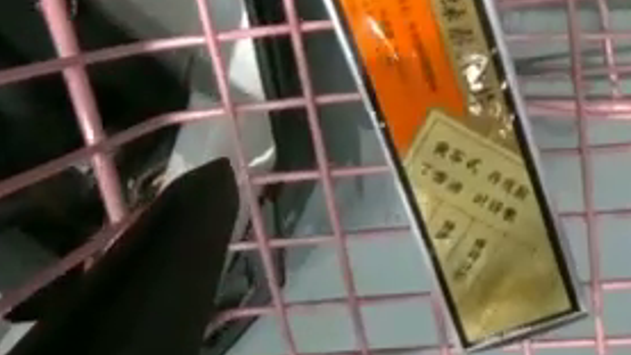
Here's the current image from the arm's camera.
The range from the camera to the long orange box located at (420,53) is 16.8 centimetres.
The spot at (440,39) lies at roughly 16.7 centimetres from the camera.
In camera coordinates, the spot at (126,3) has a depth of 68.6 centimetres.
